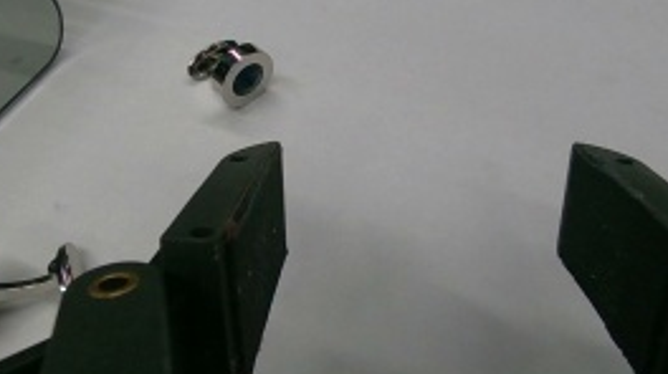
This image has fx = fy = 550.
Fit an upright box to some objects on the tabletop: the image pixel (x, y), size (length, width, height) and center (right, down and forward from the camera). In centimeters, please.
silver cufflink: [239, 72]; [2.4, 1.7, 1.7]; [-3.1, -3.6, 16.1] cm

